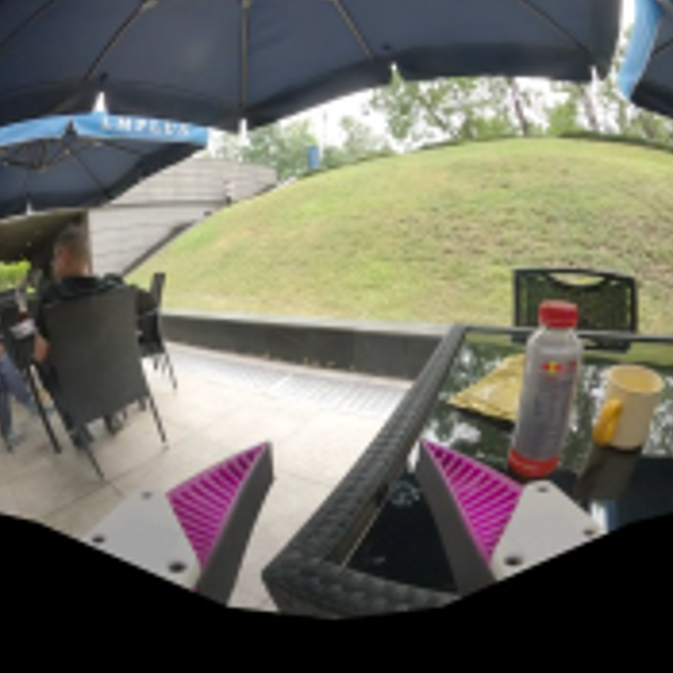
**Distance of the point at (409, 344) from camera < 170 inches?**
yes

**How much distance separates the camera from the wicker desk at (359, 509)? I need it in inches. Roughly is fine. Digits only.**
11

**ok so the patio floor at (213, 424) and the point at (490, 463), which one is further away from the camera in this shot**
patio floor at (213, 424)

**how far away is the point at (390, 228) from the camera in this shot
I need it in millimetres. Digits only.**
3922

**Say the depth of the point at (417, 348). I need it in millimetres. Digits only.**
2122

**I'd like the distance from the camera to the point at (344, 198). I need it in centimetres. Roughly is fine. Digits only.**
484

